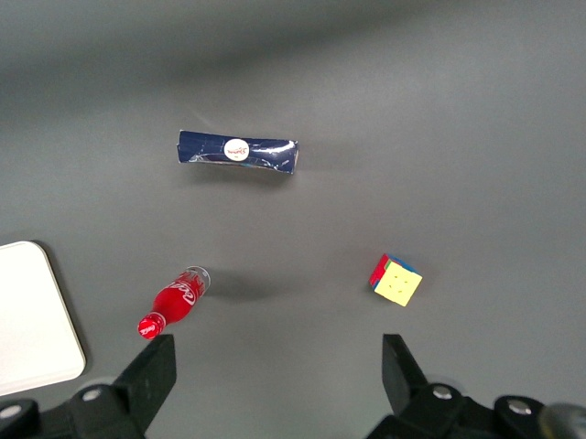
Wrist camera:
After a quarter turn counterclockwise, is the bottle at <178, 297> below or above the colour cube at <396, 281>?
below
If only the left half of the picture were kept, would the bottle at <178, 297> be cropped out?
no
